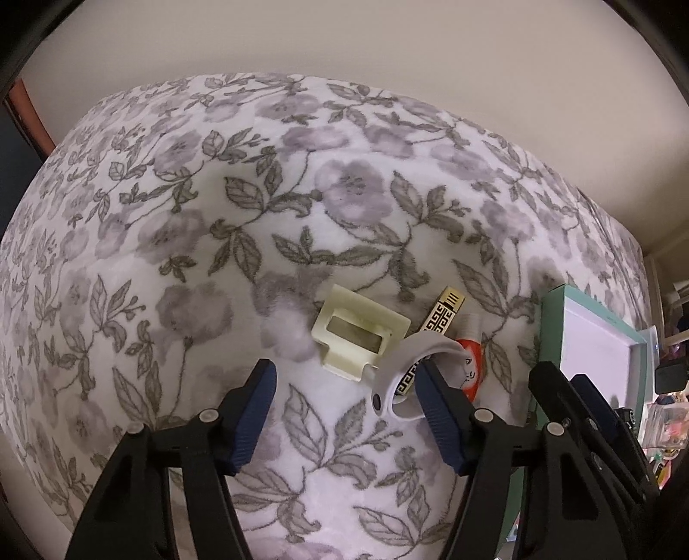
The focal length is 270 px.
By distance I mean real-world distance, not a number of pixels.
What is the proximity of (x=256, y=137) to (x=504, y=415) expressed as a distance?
336mm

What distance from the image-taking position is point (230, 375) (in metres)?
0.158

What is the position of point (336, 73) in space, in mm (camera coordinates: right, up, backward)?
(-10, 305, -268)

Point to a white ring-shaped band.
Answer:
(405, 379)

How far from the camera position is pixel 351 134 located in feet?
0.760

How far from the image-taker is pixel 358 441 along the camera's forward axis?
152mm

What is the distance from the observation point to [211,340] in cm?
16.4

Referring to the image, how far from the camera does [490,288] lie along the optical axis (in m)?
0.192

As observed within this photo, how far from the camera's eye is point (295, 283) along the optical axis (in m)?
0.181

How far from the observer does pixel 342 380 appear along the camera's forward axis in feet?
0.537

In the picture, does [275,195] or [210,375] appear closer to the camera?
[210,375]

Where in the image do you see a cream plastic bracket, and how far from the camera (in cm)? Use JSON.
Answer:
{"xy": [358, 334], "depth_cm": 15.3}

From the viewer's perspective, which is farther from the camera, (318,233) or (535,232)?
(535,232)

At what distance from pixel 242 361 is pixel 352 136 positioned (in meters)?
0.227

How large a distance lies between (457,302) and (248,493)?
192mm

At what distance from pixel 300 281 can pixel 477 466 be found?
0.154m

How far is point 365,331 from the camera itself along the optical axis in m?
0.153

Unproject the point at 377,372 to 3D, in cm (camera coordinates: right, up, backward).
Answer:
(1.8, -4.1, -13.8)

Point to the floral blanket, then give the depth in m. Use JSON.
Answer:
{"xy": [302, 206], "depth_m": 0.200}

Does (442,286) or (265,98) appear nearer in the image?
(442,286)

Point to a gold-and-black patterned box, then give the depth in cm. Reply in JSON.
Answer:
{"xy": [444, 312], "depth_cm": 16.3}
